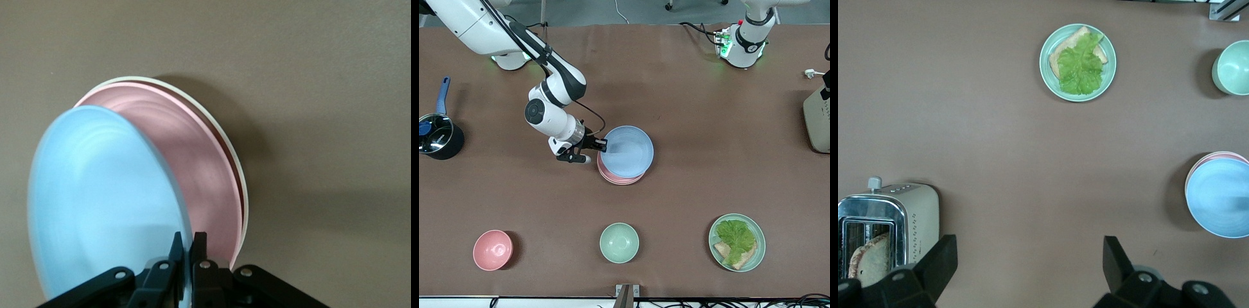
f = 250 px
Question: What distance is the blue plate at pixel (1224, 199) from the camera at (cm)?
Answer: It's roughly 66.9 centimetres from the lens.

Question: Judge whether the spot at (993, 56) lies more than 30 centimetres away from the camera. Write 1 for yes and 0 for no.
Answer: 1

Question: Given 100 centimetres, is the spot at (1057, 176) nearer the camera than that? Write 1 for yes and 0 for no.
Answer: 1

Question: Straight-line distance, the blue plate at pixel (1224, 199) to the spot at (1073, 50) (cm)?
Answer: Close to 56.9 centimetres.

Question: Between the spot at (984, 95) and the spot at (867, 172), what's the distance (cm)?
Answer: The distance is about 37.8 centimetres.

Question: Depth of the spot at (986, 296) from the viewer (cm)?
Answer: 68.7 centimetres from the camera.

